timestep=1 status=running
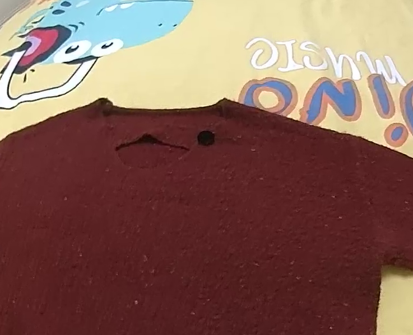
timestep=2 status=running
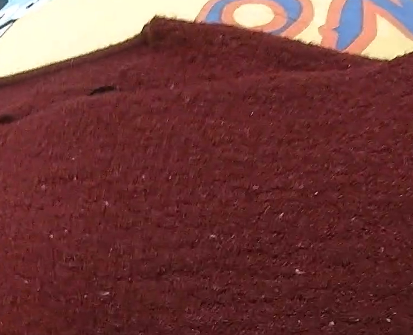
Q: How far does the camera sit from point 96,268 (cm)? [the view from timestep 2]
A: 12.0
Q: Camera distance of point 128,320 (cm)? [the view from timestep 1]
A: 29.0
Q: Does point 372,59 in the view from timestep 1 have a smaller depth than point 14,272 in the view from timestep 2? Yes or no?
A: no
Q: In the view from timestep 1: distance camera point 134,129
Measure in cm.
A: 44.5
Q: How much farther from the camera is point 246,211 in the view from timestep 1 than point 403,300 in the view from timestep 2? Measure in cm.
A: 26.4
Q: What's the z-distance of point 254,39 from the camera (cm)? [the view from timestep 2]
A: 17.5
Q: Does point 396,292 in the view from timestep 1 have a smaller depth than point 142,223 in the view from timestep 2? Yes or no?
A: no
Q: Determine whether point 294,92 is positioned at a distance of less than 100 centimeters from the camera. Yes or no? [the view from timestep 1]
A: yes
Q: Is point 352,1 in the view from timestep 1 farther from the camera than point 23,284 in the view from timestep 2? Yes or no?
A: yes
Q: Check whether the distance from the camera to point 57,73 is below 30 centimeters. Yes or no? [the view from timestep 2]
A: yes
